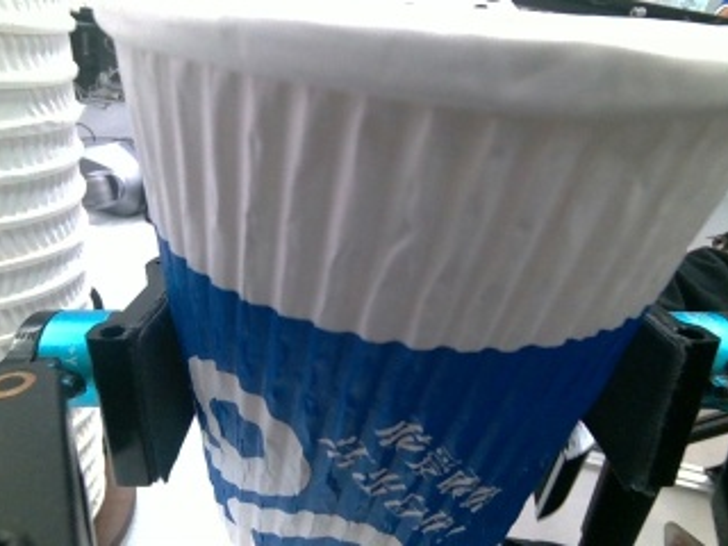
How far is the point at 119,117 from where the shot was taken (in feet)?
10.179

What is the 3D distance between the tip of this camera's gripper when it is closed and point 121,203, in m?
1.936

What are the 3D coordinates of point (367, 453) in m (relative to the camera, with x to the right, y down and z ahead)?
(0.000, 0.026, 0.070)

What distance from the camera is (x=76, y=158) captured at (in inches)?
6.85

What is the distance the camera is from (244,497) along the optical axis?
0.281 ft

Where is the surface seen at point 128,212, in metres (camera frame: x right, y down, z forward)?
(-0.907, -0.232, 1.843)

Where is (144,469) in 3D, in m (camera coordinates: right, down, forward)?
(-0.034, 0.031, 0.075)

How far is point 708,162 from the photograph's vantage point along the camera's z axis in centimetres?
5.1

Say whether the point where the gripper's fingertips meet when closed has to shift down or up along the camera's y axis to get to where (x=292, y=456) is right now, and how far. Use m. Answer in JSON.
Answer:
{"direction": "down", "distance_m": 0.020}

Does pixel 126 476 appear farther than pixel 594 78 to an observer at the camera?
Yes

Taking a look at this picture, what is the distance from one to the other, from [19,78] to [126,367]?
0.120 m

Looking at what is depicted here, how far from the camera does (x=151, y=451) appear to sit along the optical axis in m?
0.074

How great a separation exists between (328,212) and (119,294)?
1.510ft

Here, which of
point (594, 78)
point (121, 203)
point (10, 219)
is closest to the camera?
point (594, 78)

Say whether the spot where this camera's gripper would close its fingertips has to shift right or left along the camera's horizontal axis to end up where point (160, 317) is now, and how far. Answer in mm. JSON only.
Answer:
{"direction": "left", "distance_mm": 34}

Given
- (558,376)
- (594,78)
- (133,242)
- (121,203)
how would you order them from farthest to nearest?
(121,203), (133,242), (558,376), (594,78)

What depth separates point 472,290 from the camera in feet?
0.178

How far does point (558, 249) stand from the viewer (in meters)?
0.052

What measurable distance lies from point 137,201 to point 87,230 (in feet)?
6.073

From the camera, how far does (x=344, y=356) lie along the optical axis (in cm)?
6.1

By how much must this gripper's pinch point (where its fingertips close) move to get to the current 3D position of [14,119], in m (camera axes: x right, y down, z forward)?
(-0.109, -0.054, 0.029)

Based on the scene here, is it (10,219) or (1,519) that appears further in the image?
(10,219)

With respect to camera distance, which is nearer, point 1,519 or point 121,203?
point 1,519

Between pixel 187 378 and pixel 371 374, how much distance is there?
38mm

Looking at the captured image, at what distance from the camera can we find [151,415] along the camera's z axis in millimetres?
74

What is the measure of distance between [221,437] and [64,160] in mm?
135

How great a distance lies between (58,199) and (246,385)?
14.0 cm
